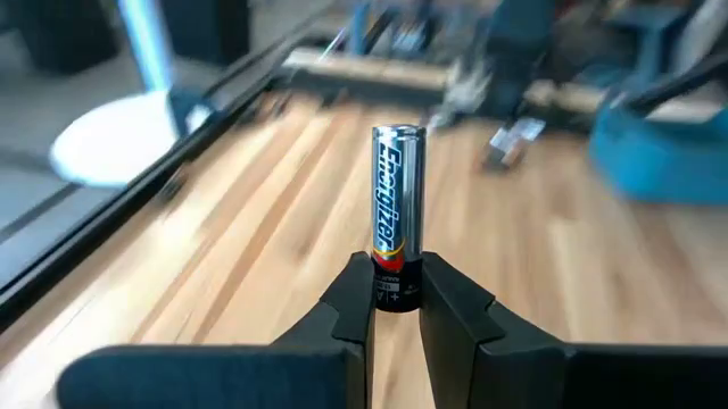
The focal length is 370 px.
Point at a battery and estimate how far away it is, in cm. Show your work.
Position in the image: (398, 140)
Edge pixels: (393, 311), (399, 125)
Span in pixels = √((399 − 393)² + (311 − 125)²) = 186 px
Real span ≈ 4.8 cm
Depth = focal length × real span ÷ span in pixels = 370 × 4.8 ÷ 186 = 9.5 cm
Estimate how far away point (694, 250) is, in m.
0.36
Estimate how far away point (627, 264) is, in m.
0.34
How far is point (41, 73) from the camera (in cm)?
272.7
